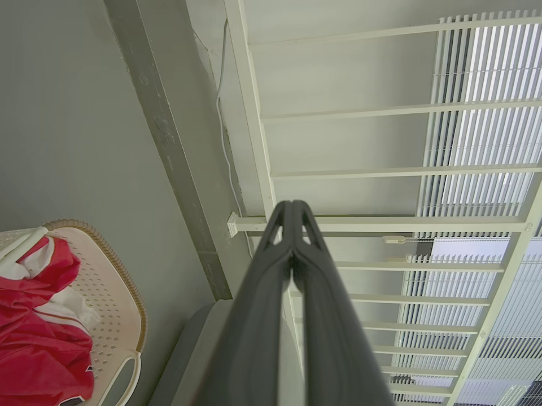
**what's the real distance the spot at pixel (460, 253) to the spot at pixel (164, 286)
(in cm) A rough figure will do. Spell it out.**
one hundred two centimetres

**What's the range from the camera to the spot at pixel (373, 200)? (in cm) A rough figure will do. Spell it out.**
one hundred six centimetres

**does the spot at pixel (153, 317) sit further than 100 centimetres away from the lens
(Y/N)**
N

**For this photo, is the spot at pixel (304, 69) or the spot at pixel (33, 351) closer to the camera?**
the spot at pixel (33, 351)

**Say whether the spot at pixel (460, 253) is located less than 200 centimetres from the camera that shot this. (Y/N)**
Y

